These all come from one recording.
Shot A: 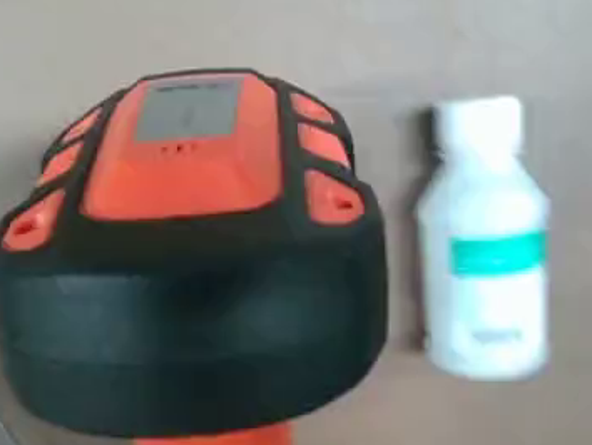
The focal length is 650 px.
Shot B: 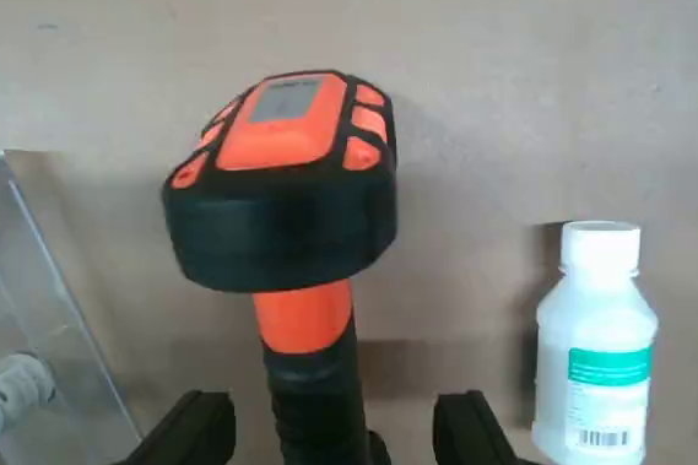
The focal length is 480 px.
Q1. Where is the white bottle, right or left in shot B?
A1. right

